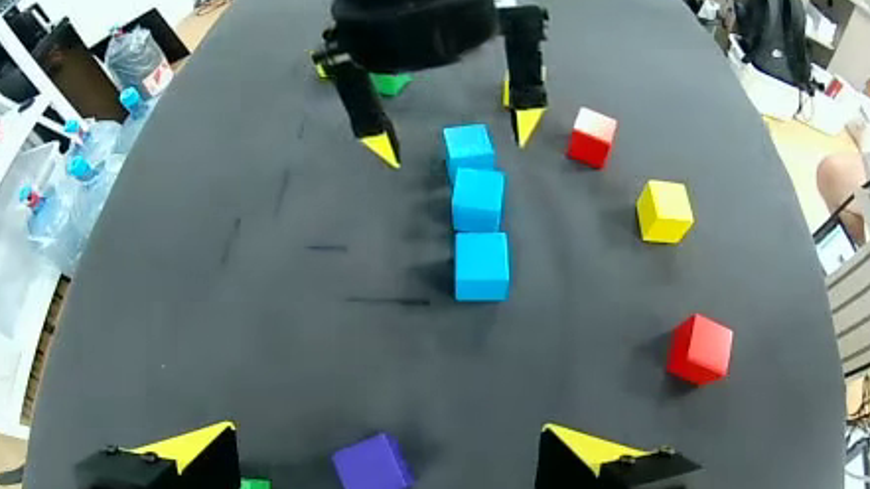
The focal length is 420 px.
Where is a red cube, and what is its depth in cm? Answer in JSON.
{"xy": [703, 340], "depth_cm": 18.3}
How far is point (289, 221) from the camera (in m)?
0.299
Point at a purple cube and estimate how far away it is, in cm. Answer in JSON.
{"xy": [373, 472], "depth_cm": 18.8}
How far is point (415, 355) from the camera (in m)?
0.240
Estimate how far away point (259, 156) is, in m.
0.336
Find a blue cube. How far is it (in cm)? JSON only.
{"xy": [482, 275], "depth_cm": 22.3}
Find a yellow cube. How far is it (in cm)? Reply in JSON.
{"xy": [667, 219], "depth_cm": 21.9}
